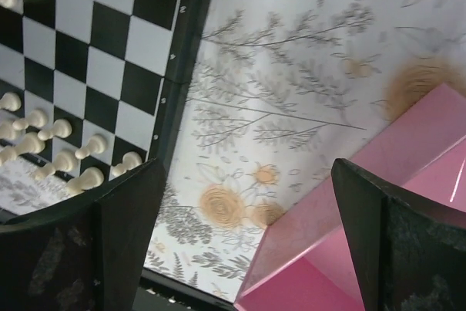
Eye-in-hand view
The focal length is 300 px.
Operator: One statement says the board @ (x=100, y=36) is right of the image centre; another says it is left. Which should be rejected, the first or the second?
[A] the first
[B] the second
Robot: A
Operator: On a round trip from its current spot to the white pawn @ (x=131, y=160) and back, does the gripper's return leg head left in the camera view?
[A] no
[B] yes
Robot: A
